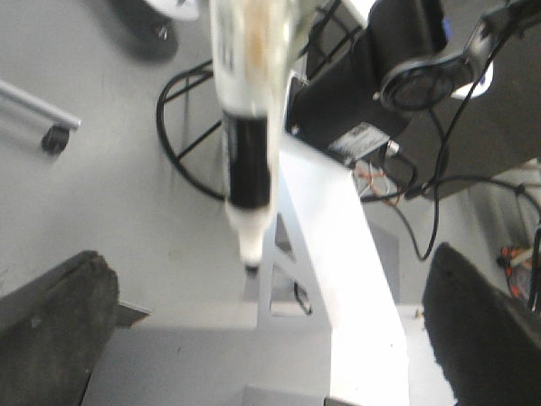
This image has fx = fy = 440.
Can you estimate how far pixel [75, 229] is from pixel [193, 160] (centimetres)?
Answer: 41.2 cm or so.
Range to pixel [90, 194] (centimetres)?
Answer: It's roughly 110.0 cm from the lens.
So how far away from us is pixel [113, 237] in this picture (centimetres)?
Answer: Roughly 109.8 cm.
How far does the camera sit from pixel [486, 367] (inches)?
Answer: 3.1 in.
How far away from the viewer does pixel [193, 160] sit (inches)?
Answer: Pixel [193, 160] sits about 52.7 in away.
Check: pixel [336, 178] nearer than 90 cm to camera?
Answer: Yes.
